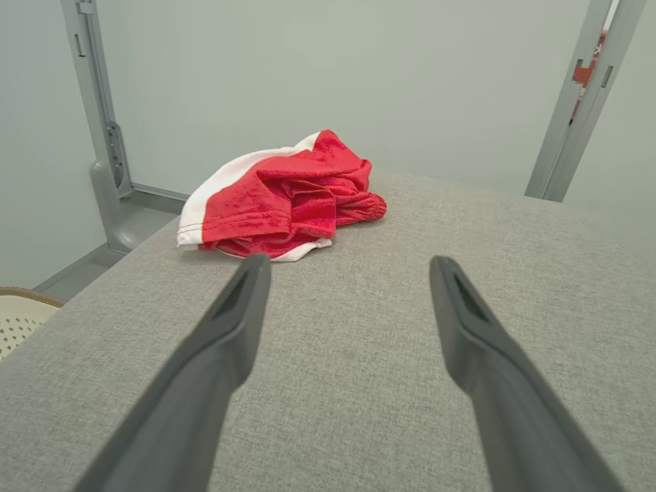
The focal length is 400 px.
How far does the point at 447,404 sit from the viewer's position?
224mm

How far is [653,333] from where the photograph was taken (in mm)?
273

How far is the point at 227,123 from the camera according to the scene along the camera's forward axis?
35.70 inches

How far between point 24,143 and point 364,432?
67.6 cm

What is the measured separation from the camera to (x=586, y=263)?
0.341 meters

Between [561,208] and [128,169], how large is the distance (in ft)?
3.337

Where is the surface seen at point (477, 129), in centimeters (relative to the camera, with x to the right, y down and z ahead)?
(28.2, -22.0, 74.6)

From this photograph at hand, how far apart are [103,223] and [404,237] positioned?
65.9 centimetres

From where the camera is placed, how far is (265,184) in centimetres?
32.9

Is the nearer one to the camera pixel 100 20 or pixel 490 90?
pixel 490 90

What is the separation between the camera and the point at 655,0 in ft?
1.875

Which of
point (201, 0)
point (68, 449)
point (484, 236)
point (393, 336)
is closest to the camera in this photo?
point (68, 449)

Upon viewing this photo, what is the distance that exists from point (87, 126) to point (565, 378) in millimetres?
786

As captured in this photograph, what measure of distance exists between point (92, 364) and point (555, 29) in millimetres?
775

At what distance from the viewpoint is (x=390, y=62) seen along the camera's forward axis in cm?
73.8

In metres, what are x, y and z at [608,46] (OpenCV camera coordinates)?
(0.453, -0.324, 0.620)

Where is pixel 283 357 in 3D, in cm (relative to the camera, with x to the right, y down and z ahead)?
(-2.7, 6.9, 24.6)

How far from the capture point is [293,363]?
0.242m

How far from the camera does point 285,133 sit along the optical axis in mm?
874

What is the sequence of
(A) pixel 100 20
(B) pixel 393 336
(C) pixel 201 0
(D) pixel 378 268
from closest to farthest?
(B) pixel 393 336
(D) pixel 378 268
(C) pixel 201 0
(A) pixel 100 20

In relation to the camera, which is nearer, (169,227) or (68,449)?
(68,449)

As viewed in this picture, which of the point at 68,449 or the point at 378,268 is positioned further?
the point at 378,268

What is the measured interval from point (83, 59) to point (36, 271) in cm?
36.8
